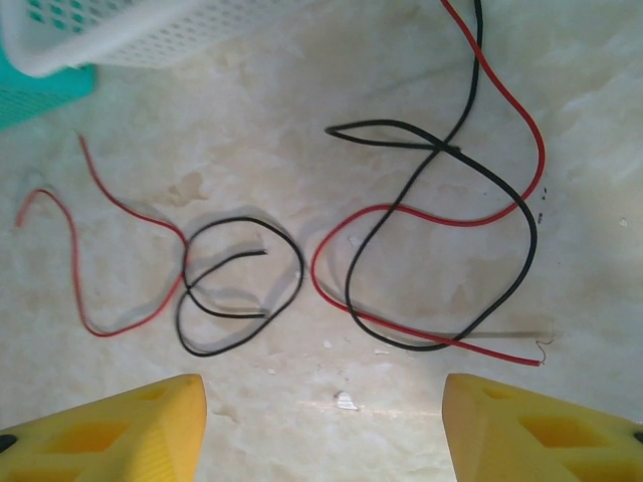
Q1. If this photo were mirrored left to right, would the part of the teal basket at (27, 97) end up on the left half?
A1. No.

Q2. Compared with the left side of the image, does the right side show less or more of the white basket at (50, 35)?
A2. Less.

